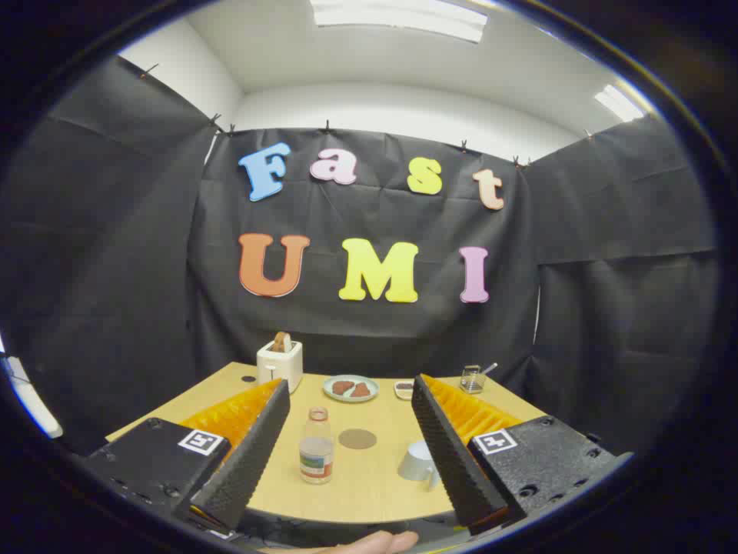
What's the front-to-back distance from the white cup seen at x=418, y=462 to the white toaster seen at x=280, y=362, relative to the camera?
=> ~393 mm
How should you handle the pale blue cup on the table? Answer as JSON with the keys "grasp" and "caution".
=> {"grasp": "close the fingers gently around the body or take hold of the handle", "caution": "avoid squeezing hard or knocking it, and keep it upright when lifting in case there is something inside"}
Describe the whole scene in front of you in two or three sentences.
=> A light wooden table holds a white toaster with bread in it, a plate of brown food, a small dish of something dark, a clear bottle, a pale blue cup and a small wire holder. Behind it hang black cloths with colourful letters spelling 'Fast UMI'. Your two gripper fingers, with orange inner parts, reach in from the left and right, and part of a person's hand shows at the bottom edge.
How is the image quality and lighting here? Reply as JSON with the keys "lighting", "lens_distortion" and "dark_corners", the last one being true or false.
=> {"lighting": "bright indoor light from ceiling panels", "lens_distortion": "strong fisheye curvature", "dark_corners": true}
